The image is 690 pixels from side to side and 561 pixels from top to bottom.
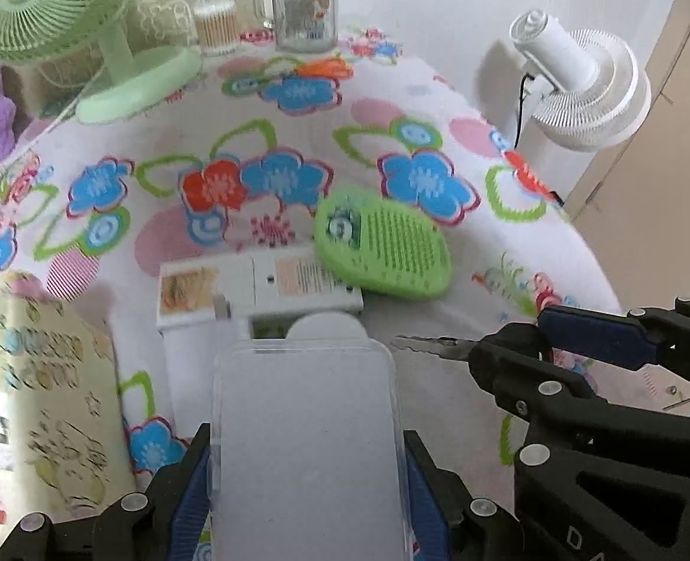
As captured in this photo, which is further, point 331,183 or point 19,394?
point 331,183

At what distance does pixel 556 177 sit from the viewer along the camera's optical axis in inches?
44.99

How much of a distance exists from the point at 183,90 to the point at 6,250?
0.859 ft

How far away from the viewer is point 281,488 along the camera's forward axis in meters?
0.085

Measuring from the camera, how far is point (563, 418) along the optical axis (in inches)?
2.89

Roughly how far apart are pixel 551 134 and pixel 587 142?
0.264 ft

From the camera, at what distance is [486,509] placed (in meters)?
0.067

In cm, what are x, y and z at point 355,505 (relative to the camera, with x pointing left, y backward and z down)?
(-0.4, -8.5, 6.0)

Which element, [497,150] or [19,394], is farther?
[497,150]

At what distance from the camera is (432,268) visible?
8.97 inches

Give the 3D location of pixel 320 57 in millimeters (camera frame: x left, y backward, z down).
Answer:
(22, -399, -286)

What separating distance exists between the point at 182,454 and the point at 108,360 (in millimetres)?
75

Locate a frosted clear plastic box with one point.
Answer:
(309,473)

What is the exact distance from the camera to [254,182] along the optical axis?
0.899ft

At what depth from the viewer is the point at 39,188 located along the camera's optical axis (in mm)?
278

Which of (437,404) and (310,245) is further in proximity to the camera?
(310,245)

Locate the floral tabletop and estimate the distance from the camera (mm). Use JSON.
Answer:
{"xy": [426, 120], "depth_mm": 333}

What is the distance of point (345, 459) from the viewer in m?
0.092

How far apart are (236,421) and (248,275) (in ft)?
0.407
